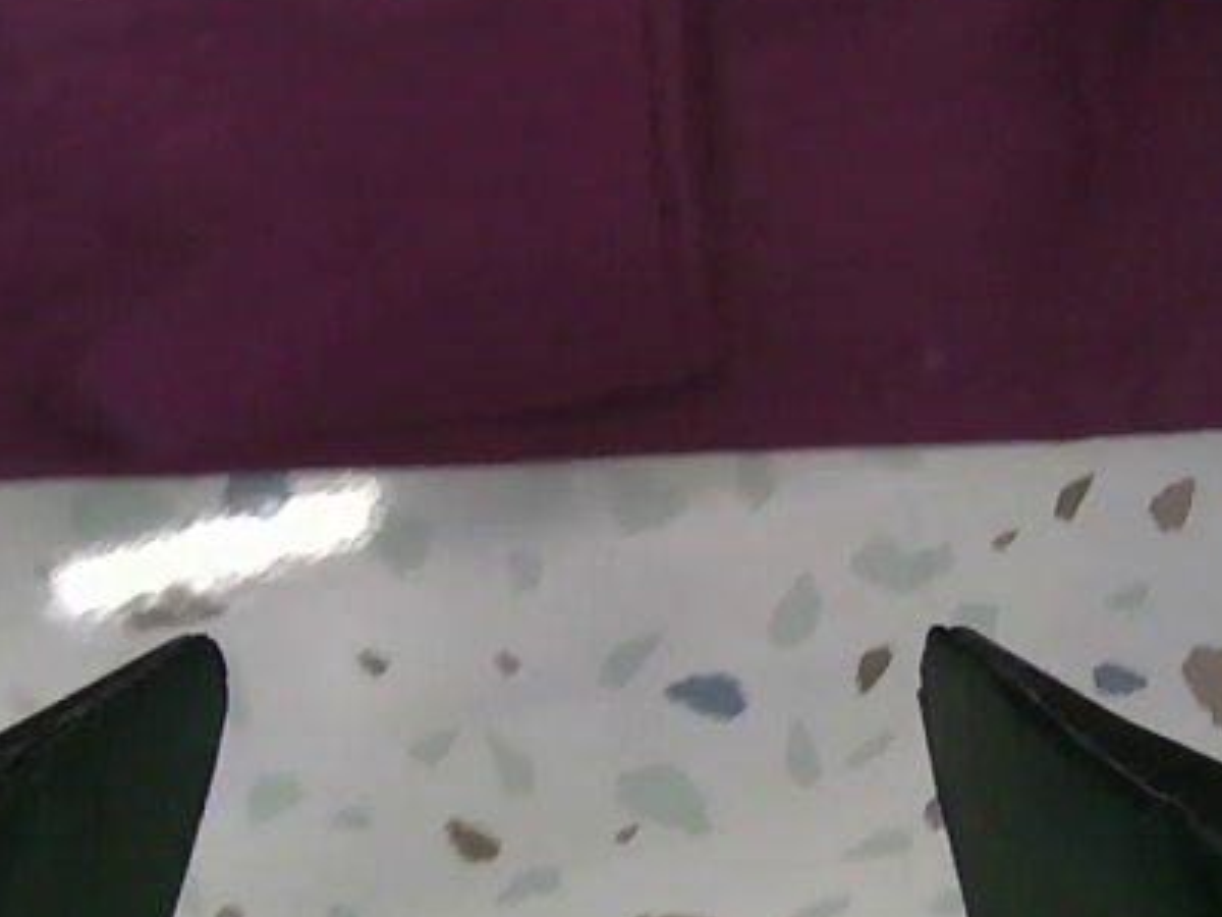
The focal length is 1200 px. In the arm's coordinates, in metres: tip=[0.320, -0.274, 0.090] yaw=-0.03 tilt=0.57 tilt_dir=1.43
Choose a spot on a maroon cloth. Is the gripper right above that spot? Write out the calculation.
Maroon cloth: pixel (154, 90)
Spot straight below the gripper: (563, 479)
Error right in the image ≈ -0.059 m
Error up in the image ≈ 0.067 m
Image right, in the arm's axes = (cos(yaw), sin(yaw)) = (cos(-0.03), sin(-0.03)) = (1.000, -0.030)
Image up, in the arm's axes = (-sin(yaw), cos(yaw)) = (0.030, 1.000)
Move = error right * image right + error up * image up = -0.059 * (1.000, -0.030) + 0.067 * (0.030, 1.000) = (-0.057, 0.069) m
Goal = tip + move = (0.320, -0.274) + (-0.057, 0.069) = (0.263, -0.205) m
Distance to move = sqrt((-0.057)^2 + 0.069^2) = 0.089 m
Lined up (within 0.02 m)? 0.089 >= 0.02, so no
